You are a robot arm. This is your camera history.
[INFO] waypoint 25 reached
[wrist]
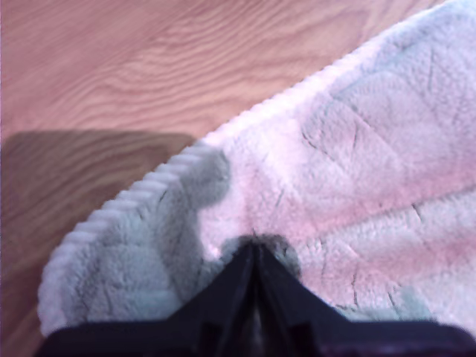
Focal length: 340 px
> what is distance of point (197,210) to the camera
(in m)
0.132 m.
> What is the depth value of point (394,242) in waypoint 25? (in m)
0.135 m.
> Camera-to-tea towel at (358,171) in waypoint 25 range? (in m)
0.139 m.
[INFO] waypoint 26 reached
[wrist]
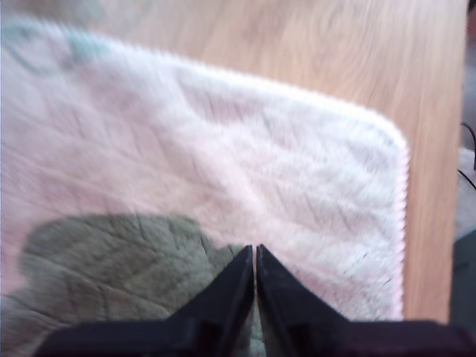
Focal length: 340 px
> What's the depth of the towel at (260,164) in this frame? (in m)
0.193 m.
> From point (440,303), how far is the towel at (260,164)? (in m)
0.117 m.
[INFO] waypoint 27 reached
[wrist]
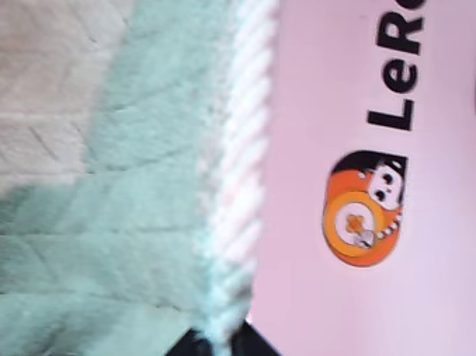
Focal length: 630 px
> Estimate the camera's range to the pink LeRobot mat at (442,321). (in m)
0.269 m.
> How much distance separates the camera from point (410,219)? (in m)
0.267 m.
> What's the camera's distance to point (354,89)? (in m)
0.262 m.
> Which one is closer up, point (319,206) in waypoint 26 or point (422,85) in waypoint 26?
Point (319,206) in waypoint 26.
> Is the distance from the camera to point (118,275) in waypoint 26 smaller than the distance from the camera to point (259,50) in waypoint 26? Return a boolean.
True
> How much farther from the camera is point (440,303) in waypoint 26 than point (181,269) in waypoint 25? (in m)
0.045 m.
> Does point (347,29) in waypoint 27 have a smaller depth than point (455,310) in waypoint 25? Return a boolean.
False
